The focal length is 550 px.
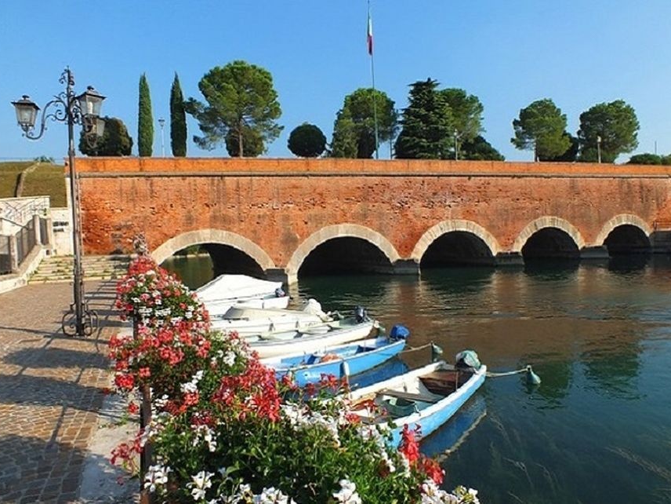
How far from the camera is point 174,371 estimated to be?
15.3 feet

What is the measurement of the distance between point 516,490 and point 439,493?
4822mm

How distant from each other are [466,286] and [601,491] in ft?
56.0

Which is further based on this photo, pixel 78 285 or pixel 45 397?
pixel 78 285

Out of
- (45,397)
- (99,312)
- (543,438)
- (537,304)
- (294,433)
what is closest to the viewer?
(294,433)

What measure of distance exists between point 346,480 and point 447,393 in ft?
23.9

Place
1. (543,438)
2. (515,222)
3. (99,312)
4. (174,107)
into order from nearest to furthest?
(543,438) < (99,312) < (515,222) < (174,107)

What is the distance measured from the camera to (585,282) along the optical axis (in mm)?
23284

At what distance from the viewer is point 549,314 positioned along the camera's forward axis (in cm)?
1656

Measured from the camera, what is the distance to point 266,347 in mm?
10781

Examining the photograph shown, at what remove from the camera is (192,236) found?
23.0 meters

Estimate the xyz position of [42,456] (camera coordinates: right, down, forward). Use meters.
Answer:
(-2.55, 1.78, 4.82)

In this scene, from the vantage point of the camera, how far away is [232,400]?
9.85 ft

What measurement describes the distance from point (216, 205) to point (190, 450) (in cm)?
2143

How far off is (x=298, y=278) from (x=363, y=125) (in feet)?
92.8

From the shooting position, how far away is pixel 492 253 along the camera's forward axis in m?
29.4

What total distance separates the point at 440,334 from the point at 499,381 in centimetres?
414

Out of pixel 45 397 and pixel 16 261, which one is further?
pixel 16 261

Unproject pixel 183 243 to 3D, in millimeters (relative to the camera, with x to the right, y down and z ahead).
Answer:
(-6282, -341, 22786)

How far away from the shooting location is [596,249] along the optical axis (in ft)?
104

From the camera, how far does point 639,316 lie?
1572 cm

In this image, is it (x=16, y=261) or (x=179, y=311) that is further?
(x=16, y=261)

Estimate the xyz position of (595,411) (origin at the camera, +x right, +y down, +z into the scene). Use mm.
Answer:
(4099, 2516, 8688)
